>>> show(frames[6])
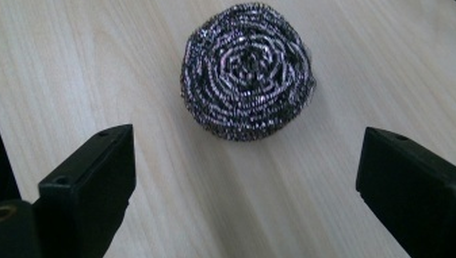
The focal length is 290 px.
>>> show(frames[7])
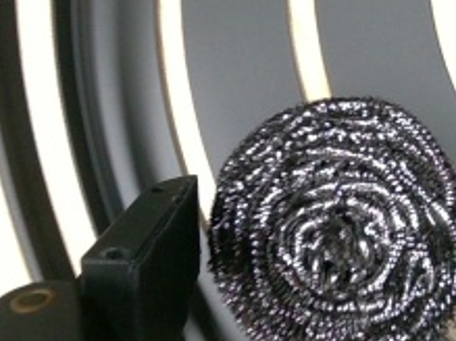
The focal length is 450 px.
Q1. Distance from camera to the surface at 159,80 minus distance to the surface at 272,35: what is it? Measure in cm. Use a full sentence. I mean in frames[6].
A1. The camera's distance to the surface at 159,80 is greater than its distance to the surface at 272,35 by 3.8 cm.

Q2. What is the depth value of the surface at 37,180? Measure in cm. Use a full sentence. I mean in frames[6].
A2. The z-distance from the camera to the surface at 37,180 is 15.0 cm.

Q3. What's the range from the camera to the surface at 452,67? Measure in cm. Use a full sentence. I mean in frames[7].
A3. Relative to the camera, the surface at 452,67 sits at a depth of 11.6 cm.

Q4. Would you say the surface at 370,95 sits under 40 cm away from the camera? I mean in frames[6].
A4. Yes

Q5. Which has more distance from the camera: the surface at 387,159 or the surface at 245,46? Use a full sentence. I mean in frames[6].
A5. Looking at the surface at 245,46 and the surface at 387,159, the one further back is the surface at 245,46.

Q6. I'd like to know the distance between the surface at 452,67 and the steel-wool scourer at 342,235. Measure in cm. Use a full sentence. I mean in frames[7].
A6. The steel-wool scourer at 342,235 lies at a distance from the surface at 452,67 of about 7.0 cm.

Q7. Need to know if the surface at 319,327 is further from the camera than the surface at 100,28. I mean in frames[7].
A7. No

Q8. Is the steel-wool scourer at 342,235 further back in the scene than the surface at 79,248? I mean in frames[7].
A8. No

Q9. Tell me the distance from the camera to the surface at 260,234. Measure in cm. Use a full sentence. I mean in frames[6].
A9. The z-distance from the camera to the surface at 260,234 is 14.9 cm.

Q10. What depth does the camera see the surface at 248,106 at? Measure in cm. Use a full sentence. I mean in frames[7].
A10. The z-distance from the camera to the surface at 248,106 is 13.2 cm.

